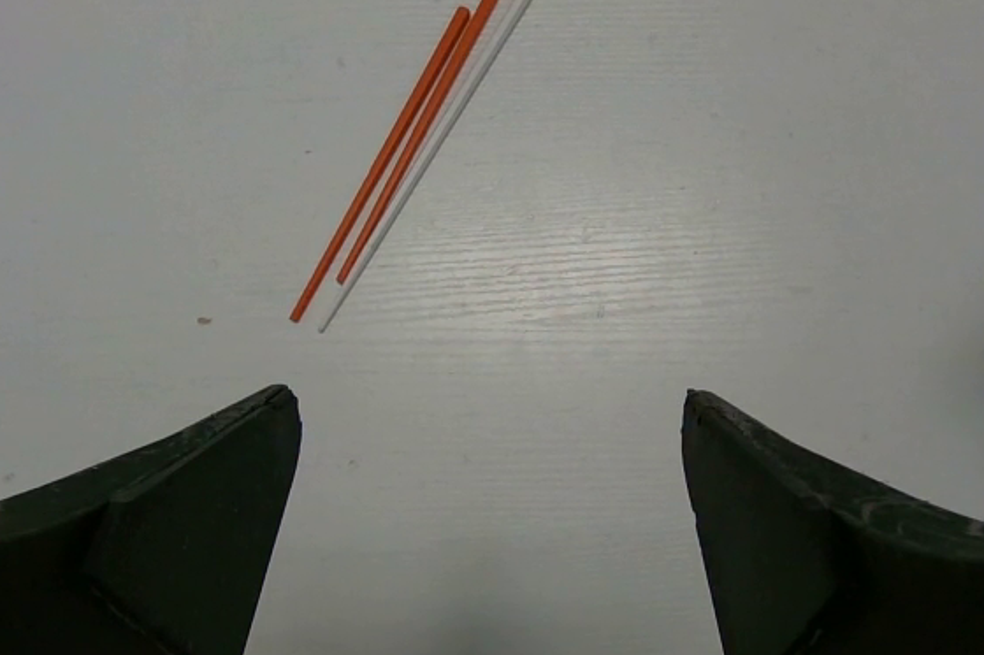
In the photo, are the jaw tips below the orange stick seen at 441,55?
Yes.

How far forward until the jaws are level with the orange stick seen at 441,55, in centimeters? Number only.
26.0

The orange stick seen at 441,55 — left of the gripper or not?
Yes.

